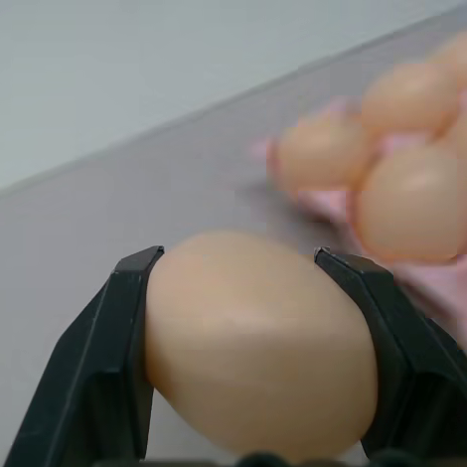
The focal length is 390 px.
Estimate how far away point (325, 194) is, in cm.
14.4
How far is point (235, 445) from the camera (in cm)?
6.7
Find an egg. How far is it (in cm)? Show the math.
Pixel: (260, 355)
Edge pixels: (146, 346), (372, 346)
Size in the image = 372 − 146 = 226 px
Physical size ≈ 3.9 cm
Depth = focal length × physical size / size in the image = 390 × 3.9 / 226 = 6.7 cm
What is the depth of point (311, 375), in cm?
6.4
